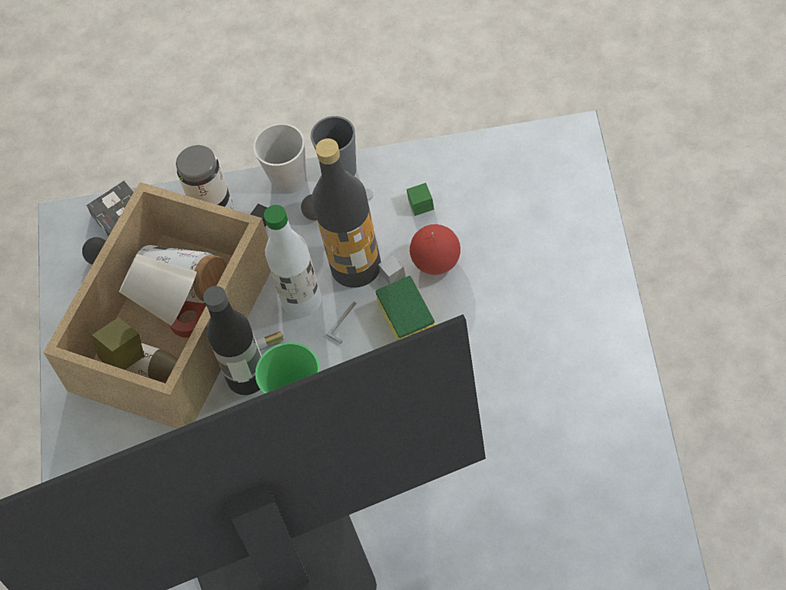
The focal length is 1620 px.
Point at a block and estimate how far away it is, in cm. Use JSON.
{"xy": [420, 199], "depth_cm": 241.4}
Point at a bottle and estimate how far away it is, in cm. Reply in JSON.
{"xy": [232, 343], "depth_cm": 219.0}
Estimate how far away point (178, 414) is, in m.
2.244
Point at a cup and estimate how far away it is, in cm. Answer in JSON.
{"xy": [282, 157], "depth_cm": 249.0}
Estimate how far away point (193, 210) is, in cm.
235.6
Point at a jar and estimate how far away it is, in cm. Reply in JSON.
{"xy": [203, 176], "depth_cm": 236.0}
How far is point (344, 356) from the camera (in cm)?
232.9
